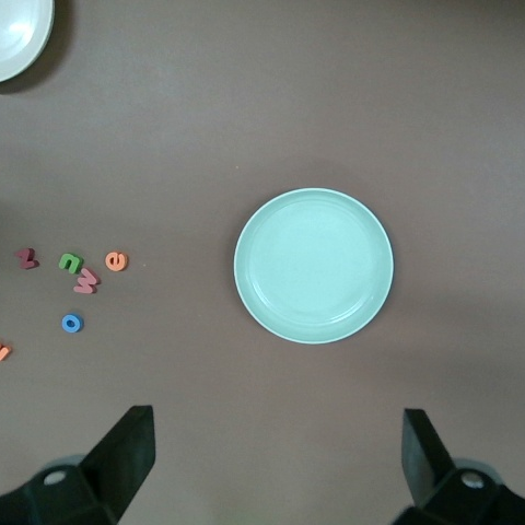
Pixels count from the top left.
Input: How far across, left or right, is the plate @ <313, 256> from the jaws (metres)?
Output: right 0.019 metres
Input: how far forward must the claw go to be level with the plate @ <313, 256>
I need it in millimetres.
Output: 387 millimetres
